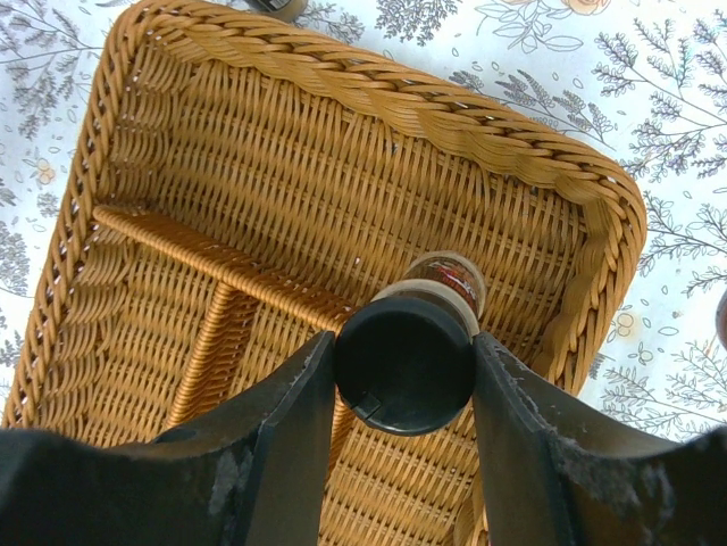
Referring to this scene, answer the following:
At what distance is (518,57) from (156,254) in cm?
26.0

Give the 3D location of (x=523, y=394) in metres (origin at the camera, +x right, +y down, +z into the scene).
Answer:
(0.030, 0.023, 0.090)

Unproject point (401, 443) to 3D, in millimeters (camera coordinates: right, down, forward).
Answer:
(25, 107, 308)

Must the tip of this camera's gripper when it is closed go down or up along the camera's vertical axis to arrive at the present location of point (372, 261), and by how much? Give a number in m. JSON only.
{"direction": "up", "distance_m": 0.027}

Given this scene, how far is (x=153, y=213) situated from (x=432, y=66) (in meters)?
0.20

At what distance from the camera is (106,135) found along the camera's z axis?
281 mm

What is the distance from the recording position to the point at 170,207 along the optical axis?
0.33 meters

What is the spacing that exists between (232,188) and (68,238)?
0.314 ft

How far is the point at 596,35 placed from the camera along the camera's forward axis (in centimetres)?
26.2

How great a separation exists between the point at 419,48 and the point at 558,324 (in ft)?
0.59

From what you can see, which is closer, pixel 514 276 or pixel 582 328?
pixel 582 328

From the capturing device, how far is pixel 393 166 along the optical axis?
29.1 centimetres

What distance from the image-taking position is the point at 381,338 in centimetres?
13.3

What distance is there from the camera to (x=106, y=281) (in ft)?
1.08

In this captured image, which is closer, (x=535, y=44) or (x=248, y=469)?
(x=248, y=469)

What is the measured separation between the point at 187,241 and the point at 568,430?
26.0 centimetres

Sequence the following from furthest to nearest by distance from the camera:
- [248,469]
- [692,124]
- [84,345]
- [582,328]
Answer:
[84,345] → [692,124] → [582,328] → [248,469]

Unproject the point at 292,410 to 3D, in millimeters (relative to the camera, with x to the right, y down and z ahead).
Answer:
(-13, 25, 89)

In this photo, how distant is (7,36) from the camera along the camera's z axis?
0.36 m

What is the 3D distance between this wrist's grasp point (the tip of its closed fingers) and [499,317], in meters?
0.15

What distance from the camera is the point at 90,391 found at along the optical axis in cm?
35.7

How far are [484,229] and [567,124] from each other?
0.249 ft

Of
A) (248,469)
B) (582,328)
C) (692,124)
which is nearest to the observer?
(248,469)

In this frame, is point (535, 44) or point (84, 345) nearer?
point (535, 44)

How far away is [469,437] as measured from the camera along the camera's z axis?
29.5 cm

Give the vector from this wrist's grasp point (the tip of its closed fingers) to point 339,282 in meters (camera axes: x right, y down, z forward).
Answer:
(-0.027, -0.014, 0.160)

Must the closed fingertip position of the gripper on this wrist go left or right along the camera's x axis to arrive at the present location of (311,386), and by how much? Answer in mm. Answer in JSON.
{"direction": "left", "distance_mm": 23}
